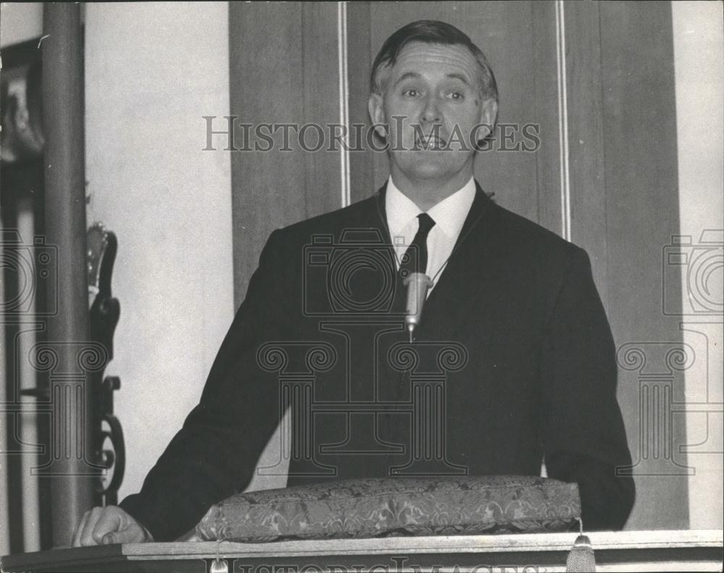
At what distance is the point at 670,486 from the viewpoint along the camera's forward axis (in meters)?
4.39

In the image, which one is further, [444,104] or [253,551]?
[444,104]

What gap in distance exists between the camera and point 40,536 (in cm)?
445

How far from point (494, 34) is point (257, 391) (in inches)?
59.9

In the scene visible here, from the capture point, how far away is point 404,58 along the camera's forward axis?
459 centimetres

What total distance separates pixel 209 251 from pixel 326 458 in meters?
0.83

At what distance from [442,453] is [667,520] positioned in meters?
0.78

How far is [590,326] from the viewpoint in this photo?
4.48 meters

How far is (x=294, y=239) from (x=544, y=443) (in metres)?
1.12

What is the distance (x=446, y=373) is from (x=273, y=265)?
0.72 m

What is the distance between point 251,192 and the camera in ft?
15.1

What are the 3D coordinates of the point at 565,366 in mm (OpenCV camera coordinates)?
(686, 270, 4418)

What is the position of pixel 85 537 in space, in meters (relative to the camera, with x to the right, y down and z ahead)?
(-0.85, 0.77, 4.03)

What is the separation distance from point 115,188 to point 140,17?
0.64 meters

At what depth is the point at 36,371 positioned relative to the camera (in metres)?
4.52

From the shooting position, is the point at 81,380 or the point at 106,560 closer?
the point at 106,560

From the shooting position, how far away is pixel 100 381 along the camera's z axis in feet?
14.8

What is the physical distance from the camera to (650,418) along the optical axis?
4.45 m

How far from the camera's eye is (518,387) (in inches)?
173

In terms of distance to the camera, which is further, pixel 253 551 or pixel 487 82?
pixel 487 82

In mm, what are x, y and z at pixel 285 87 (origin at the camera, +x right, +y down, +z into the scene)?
(-272, -707, 4656)
